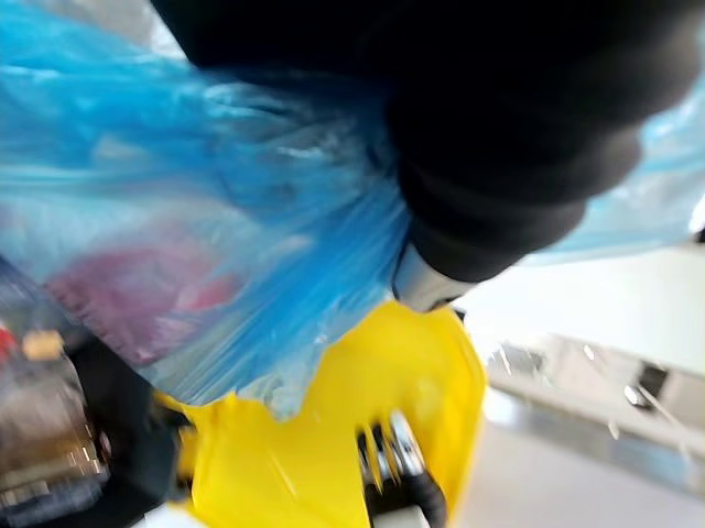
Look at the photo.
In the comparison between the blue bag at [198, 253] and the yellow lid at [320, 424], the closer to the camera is the blue bag.
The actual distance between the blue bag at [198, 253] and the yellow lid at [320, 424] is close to 30.1 cm.
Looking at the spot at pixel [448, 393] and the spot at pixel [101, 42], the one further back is the spot at pixel [448, 393].
